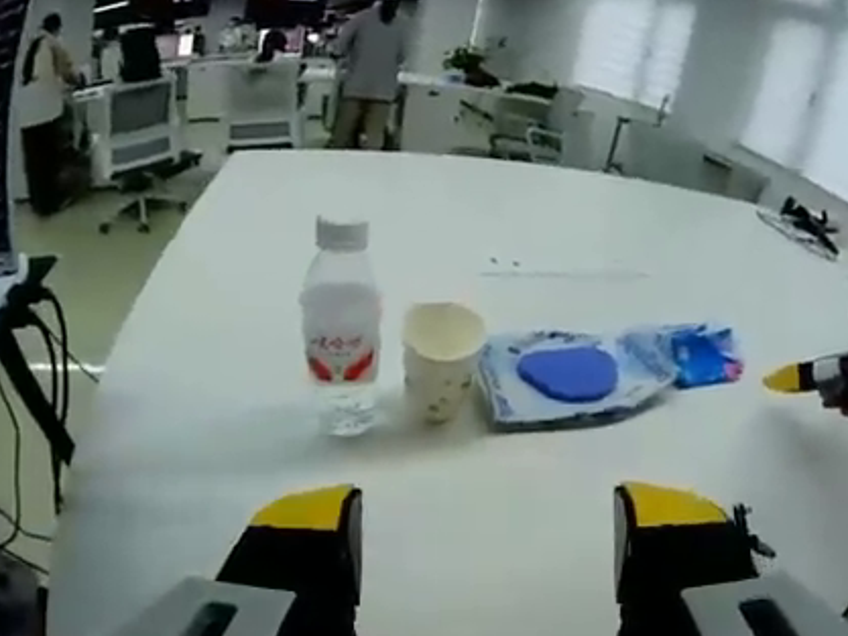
**To set a cup at the far left of the pair in the image, next to which object should it go, the paper cup or the blue-lidded wipes pack?
1: the blue-lidded wipes pack 2: the paper cup**
2: the paper cup

**Would turning the camera left reduce the error in centring the blue-lidded wipes pack?
1: yes 2: no**
2: no

